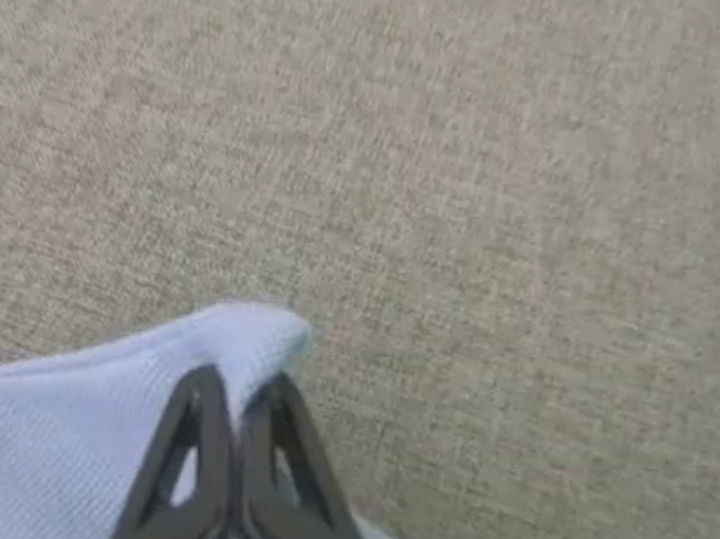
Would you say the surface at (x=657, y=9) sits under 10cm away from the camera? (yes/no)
no

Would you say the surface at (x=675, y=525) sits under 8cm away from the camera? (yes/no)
no

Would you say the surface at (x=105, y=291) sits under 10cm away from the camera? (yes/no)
no

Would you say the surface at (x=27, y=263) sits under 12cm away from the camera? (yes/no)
no

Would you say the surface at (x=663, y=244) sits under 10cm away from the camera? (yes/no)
no

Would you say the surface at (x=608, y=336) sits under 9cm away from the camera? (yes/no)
no

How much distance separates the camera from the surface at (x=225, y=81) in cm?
Somewhere near 18cm.

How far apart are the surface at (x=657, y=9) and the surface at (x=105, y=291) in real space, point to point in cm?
Straight line: 14cm.

